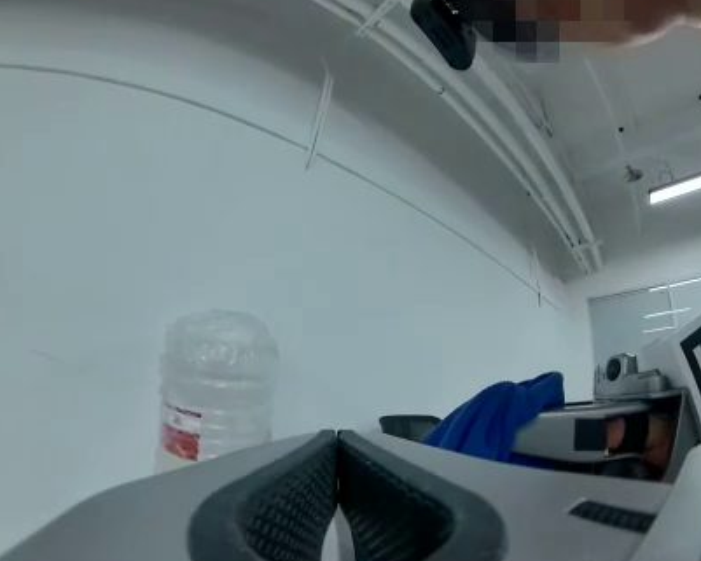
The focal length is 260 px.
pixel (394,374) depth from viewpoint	974 mm
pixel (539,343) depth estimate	2029 mm
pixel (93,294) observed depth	484 mm
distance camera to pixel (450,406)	1134 mm
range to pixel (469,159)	1927 mm
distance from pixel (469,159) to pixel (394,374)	1806 mm
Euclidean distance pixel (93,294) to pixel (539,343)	2828 mm
